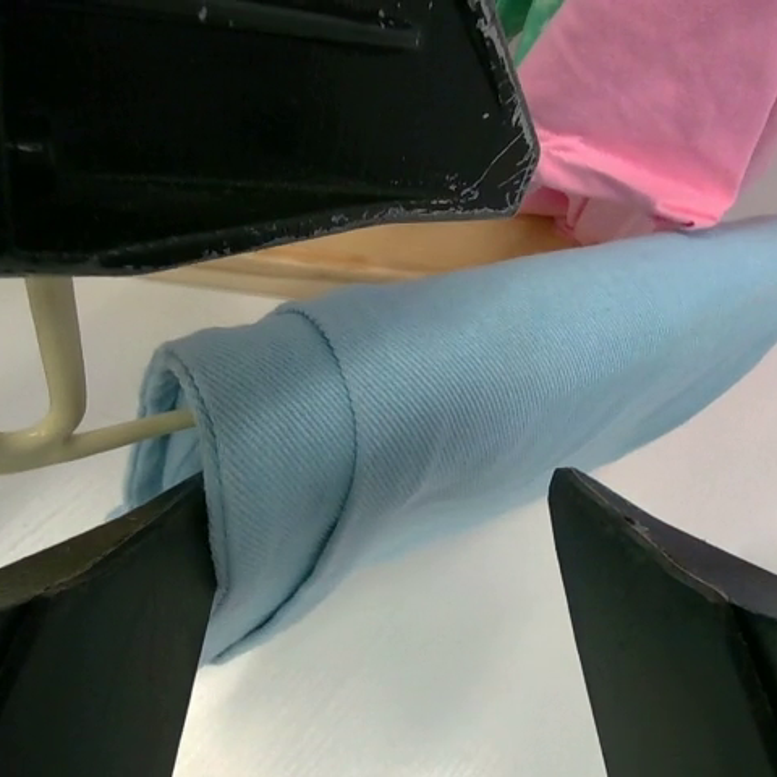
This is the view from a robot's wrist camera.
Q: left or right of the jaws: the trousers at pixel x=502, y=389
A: right
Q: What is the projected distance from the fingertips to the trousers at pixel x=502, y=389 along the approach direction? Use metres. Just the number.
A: 0.021
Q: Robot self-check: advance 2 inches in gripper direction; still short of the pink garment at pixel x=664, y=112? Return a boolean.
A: True
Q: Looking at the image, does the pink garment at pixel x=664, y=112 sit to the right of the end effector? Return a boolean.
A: True
